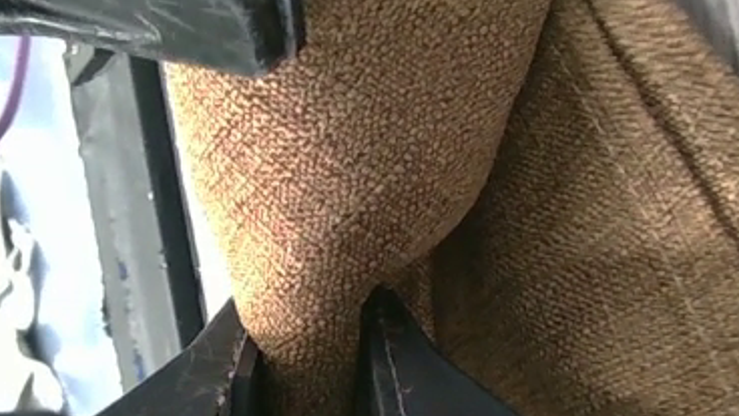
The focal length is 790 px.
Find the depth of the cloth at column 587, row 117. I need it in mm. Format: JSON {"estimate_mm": 108}
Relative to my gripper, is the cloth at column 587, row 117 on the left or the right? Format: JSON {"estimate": "right"}
